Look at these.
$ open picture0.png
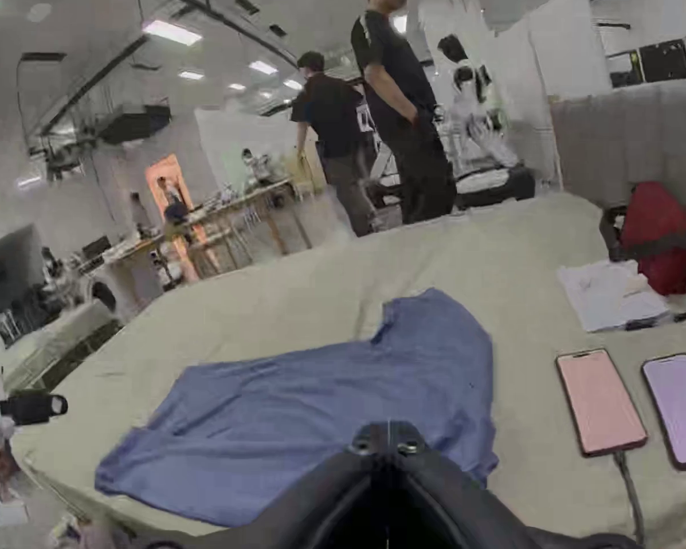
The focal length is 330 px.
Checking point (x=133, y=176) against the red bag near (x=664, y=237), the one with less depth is the red bag near (x=664, y=237).
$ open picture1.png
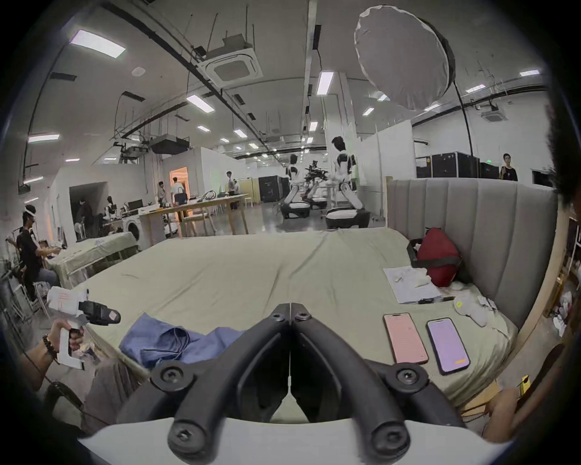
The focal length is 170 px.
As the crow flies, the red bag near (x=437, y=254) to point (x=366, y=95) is 779cm.
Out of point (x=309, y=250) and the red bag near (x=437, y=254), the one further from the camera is point (x=309, y=250).
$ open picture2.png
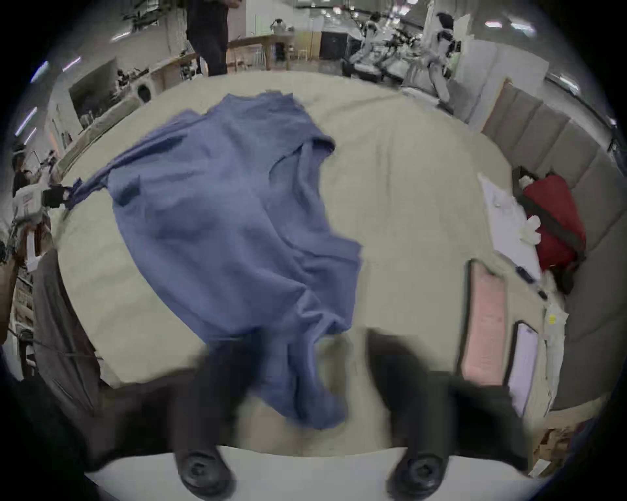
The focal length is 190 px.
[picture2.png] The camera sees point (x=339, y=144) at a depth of 25cm.
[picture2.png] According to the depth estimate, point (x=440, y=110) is 54cm from the camera.
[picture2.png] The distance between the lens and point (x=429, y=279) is 16cm.
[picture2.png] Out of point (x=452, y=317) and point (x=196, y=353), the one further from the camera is point (x=452, y=317).
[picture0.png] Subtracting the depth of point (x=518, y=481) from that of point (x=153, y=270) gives 282cm.
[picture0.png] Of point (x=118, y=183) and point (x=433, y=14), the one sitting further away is point (x=118, y=183).
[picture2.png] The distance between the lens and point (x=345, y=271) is 15cm.
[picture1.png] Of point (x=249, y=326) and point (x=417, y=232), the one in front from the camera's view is point (x=249, y=326).
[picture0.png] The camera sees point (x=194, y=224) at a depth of 226cm.
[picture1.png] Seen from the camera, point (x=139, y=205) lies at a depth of 524cm.
